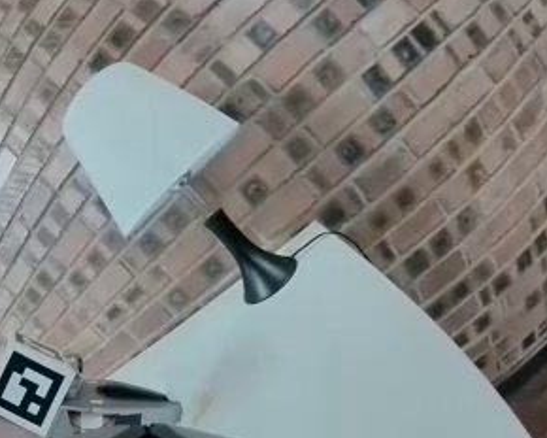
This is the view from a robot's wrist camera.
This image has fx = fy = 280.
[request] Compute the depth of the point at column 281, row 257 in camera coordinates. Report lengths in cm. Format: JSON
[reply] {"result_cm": 42.3}
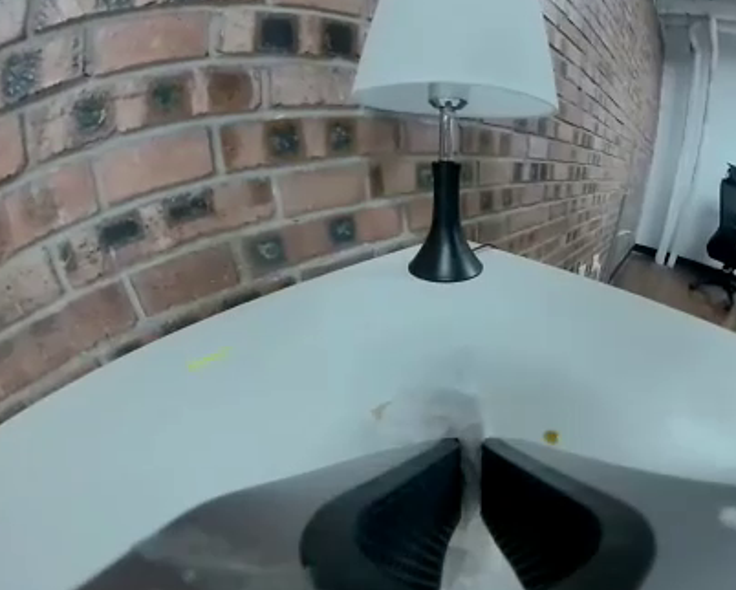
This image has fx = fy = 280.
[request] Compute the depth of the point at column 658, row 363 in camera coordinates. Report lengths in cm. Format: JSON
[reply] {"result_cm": 14.0}
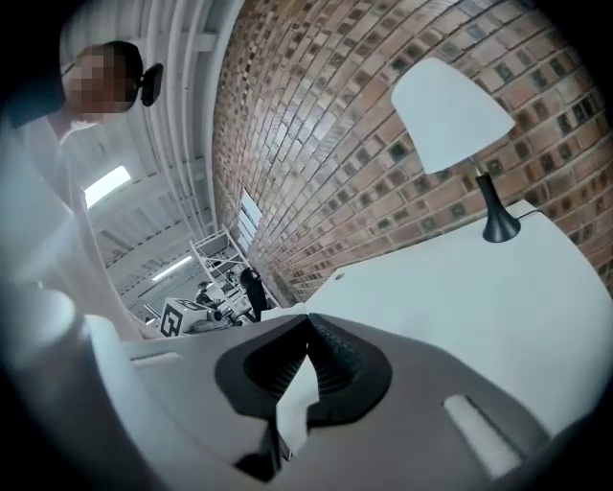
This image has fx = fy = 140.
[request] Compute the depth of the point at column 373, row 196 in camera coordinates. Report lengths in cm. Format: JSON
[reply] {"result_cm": 46.9}
